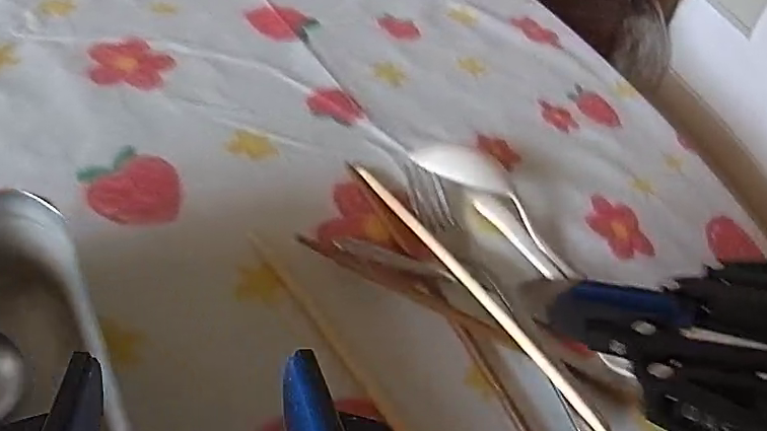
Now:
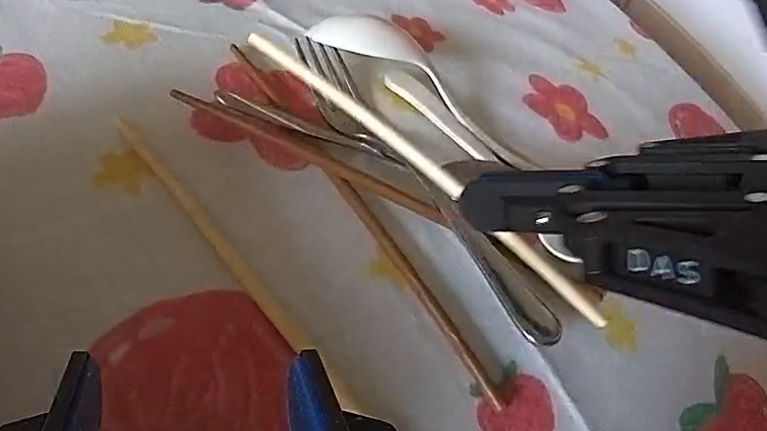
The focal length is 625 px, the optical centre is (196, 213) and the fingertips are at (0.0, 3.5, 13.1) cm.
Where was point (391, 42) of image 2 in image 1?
[483, 170]
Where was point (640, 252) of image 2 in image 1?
[693, 407]
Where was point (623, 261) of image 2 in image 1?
[678, 410]
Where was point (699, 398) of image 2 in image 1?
out of view
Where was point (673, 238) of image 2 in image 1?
[718, 404]
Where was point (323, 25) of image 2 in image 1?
[425, 151]
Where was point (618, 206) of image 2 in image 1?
[678, 354]
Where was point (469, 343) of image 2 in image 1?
out of view
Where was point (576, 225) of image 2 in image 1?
[647, 373]
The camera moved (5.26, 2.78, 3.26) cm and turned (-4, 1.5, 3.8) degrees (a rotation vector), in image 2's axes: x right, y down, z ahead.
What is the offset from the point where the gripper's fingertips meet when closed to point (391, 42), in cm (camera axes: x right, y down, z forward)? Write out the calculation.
Same point in image 1: (483, 170)
Lens distortion: too large to triangulate
Estimated depth ≈ 27.8 cm
Right of the camera ≈ 9.2 cm
Down from the camera ≈ -8.1 cm
From the fingertips = (right, down, depth) - fingertips = (9.2, -8.1, 27.8) - (0.0, 3.5, 13.1) = (9.2, -11.6, 14.7) cm
If I closed now, would that point be between the fingertips? no
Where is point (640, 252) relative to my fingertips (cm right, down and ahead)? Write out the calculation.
Same point in image 1: (693, 407)
Lens distortion: too large to triangulate
Estimated depth ≈ 11.8 cm
Right of the camera ≈ 10.3 cm
Down from the camera ≈ 0.9 cm
From the fingertips = (right, down, depth) - fingertips = (10.3, 0.9, 11.8) - (0.0, 3.5, 13.1) = (10.3, -2.6, -1.3) cm
If I closed now, would that point be between the fingertips? no
